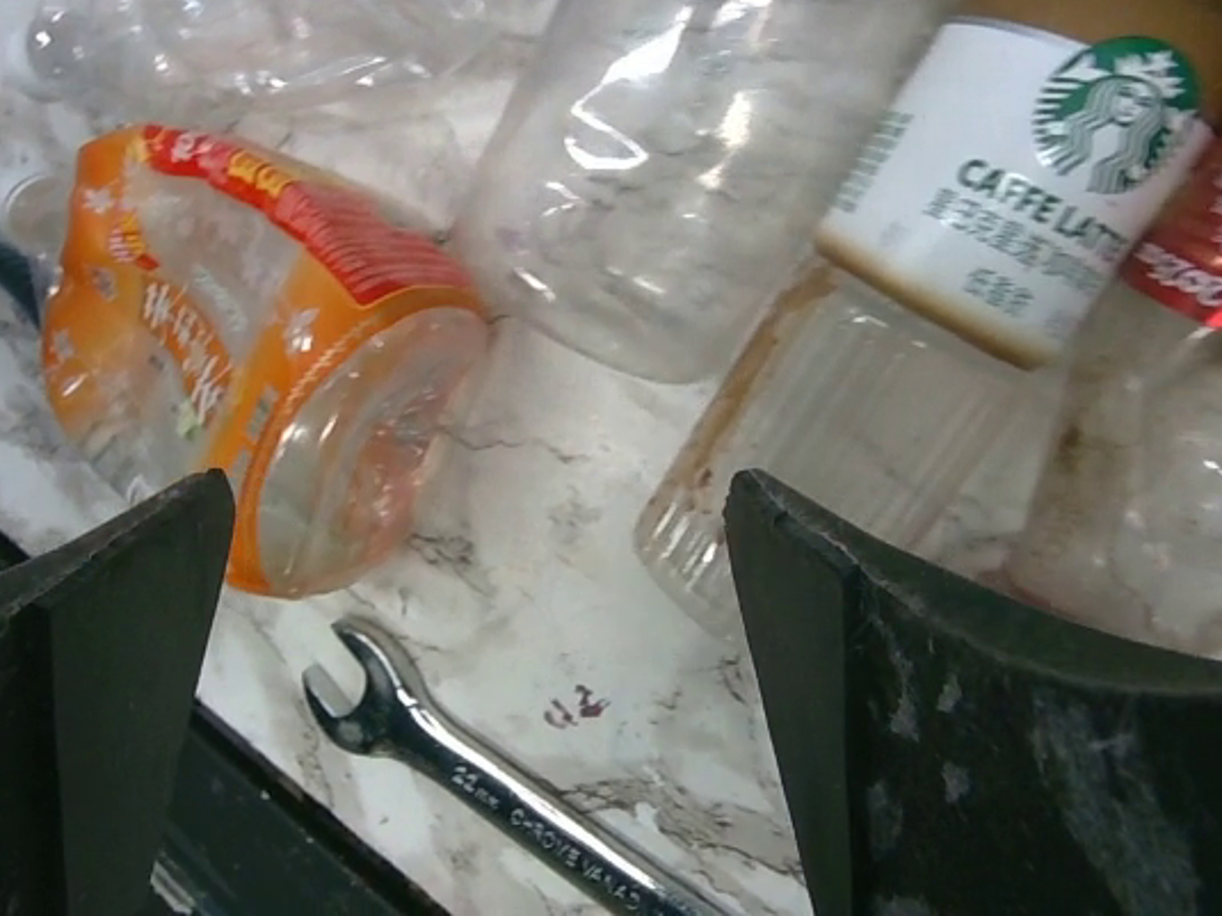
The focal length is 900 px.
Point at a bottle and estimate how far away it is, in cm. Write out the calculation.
Location: (1042, 133)
Edges: (863, 153), (1089, 308)
Apparent span = sqrt((1089 - 863)^2 + (308 - 153)^2) = 274 px
Actual span ≈ 4.9 cm
Depth = focal length * actual span / apparent span = 900 * 4.9 / 274 = 16.1 cm
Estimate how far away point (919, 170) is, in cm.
16.1
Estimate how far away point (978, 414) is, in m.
0.164
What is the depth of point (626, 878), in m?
0.249
